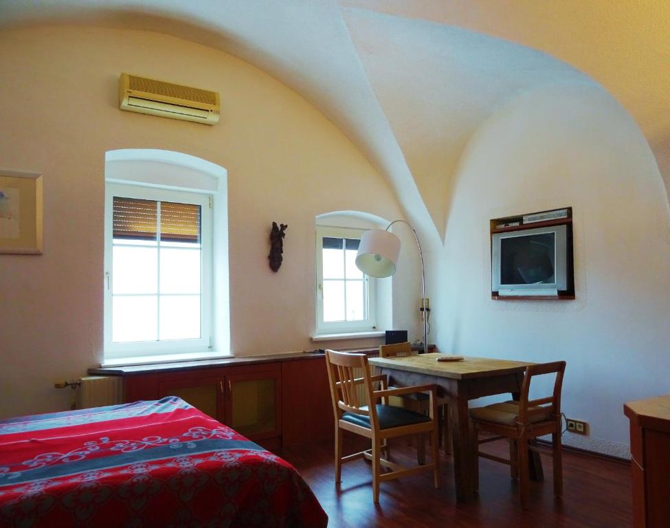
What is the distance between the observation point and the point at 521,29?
9.65 feet

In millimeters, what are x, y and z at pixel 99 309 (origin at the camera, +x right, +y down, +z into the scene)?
(-1713, 327, 3514)

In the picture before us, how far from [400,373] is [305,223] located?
5.69ft

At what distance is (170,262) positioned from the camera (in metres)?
4.09

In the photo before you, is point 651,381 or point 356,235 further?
point 356,235

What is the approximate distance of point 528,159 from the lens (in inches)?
166

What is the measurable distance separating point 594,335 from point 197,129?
3539 mm

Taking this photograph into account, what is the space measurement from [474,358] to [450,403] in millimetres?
771

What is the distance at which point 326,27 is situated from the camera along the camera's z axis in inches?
140

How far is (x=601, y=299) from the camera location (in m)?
3.65

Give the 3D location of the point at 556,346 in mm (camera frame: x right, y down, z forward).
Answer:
(1801, 668, 3936)

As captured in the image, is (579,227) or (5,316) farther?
(579,227)

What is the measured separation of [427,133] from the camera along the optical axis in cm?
447

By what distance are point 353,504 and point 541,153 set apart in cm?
314

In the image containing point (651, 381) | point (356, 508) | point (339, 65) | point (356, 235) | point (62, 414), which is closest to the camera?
point (62, 414)

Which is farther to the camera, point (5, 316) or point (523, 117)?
point (523, 117)

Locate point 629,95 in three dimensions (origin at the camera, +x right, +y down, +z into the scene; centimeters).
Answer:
(182, -104, 299)

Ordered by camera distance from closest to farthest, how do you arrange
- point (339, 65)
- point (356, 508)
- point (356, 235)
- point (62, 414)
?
point (62, 414) → point (356, 508) → point (339, 65) → point (356, 235)

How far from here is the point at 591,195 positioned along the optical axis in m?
3.74

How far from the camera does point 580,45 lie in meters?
2.91

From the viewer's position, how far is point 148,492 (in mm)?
1443

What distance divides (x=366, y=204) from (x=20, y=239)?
9.85ft

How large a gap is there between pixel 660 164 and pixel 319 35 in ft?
8.35
